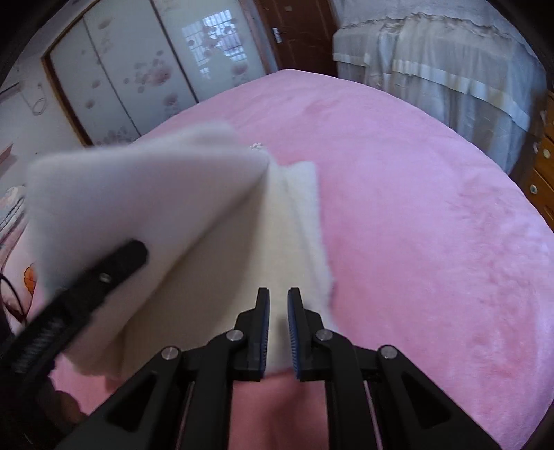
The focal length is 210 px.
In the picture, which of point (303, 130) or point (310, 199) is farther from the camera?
point (303, 130)

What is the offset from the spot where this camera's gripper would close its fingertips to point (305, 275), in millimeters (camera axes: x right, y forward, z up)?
(22, 38, 7)

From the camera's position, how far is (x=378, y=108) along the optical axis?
0.339 meters

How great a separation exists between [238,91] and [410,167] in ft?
3.498

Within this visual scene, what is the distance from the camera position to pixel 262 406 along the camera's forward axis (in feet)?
0.380

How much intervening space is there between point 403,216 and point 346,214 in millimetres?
59

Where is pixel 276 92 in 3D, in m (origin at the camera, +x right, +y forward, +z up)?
(-0.006, 0.638, 0.529)

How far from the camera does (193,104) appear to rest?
5.304ft

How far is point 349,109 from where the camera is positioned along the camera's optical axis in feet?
1.186

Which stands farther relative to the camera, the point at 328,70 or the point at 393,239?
the point at 328,70

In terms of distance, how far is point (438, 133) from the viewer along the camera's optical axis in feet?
0.820

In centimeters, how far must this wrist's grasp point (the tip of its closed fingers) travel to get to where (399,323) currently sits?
9.3

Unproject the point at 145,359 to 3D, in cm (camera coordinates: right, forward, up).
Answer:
(-13.1, 15.4, -12.0)

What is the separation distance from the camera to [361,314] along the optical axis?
0.471ft

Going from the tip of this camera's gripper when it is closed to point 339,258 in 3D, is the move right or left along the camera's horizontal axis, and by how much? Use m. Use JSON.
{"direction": "right", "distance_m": 0.052}

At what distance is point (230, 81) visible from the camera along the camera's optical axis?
1537 mm

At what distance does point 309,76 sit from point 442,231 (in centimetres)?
88.6

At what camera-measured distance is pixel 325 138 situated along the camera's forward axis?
307 millimetres

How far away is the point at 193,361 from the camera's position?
2.51 inches

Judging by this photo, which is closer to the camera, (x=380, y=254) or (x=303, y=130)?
(x=380, y=254)

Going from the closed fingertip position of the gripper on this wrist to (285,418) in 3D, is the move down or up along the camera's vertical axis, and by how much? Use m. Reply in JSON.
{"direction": "down", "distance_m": 0.087}

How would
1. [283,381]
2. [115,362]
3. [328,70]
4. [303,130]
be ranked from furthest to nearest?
1. [328,70]
2. [303,130]
3. [115,362]
4. [283,381]

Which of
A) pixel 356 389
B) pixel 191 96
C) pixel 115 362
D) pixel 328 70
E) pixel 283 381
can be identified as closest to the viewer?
pixel 356 389

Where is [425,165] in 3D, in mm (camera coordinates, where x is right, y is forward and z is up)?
(192, 214, 95)

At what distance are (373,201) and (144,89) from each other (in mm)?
2257

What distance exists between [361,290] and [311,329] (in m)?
0.089

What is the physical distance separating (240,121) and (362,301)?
1.751 feet
